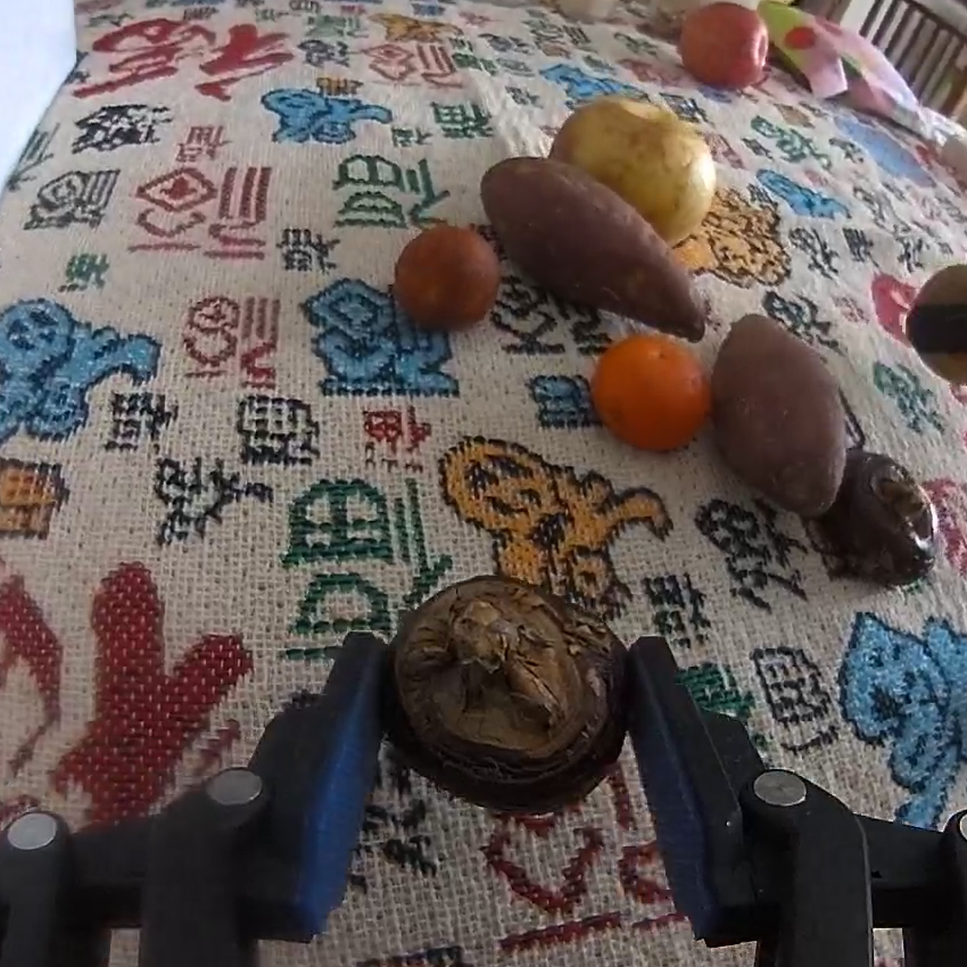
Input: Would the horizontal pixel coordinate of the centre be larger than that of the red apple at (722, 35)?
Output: no
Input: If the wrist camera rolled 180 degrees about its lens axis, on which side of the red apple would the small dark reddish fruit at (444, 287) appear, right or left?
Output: right
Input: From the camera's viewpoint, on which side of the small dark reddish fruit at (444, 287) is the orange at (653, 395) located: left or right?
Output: right
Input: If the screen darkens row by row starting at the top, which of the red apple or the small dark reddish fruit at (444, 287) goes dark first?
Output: the red apple
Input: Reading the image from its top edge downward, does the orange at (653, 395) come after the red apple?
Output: yes
